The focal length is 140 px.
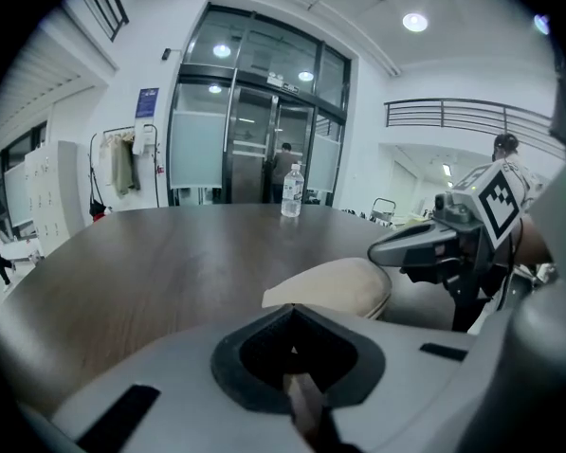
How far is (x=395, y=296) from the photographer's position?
0.178 m

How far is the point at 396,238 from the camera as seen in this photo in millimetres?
154

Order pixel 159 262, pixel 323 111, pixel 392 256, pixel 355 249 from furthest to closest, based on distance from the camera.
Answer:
1. pixel 323 111
2. pixel 355 249
3. pixel 159 262
4. pixel 392 256

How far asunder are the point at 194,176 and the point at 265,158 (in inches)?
51.79

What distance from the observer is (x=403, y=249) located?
0.128 m

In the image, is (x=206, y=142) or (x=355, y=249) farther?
(x=206, y=142)

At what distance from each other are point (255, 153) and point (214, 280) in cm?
272.6

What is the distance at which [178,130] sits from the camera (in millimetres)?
1839

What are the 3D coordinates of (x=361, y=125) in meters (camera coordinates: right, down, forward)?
(1.841, -2.445, 2.760)

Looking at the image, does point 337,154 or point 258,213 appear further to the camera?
point 337,154

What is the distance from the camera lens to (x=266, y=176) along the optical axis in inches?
106.66

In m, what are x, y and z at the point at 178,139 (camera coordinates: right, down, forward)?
(-1.724, -1.444, 1.893)

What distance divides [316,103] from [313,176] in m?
1.593

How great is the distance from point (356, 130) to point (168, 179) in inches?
154.63

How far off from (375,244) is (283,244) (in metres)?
0.202

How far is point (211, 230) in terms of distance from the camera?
1.159ft

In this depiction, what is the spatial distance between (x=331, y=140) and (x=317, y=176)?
0.946m

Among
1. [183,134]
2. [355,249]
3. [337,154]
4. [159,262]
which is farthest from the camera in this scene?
[337,154]

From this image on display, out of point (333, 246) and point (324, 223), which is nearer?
point (333, 246)

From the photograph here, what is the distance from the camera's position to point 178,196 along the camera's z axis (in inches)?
89.89

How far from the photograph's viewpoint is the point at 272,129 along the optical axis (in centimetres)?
242.5

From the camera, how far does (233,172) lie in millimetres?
2436

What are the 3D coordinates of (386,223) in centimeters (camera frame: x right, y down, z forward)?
(251.9, -10.5, 302.1)
